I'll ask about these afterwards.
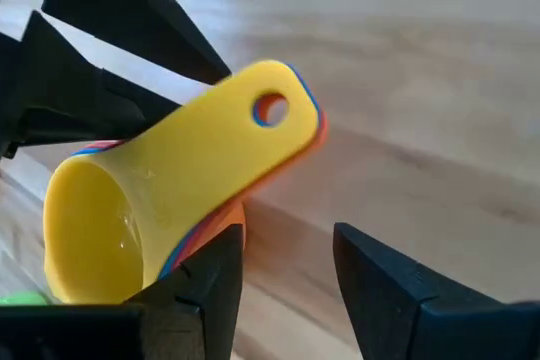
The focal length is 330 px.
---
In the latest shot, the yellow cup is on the left.
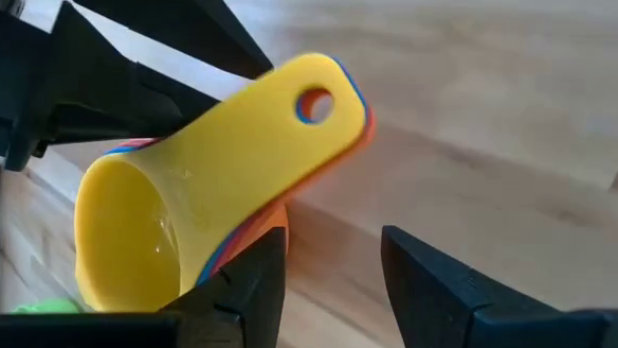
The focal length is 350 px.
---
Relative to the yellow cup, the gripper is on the right.
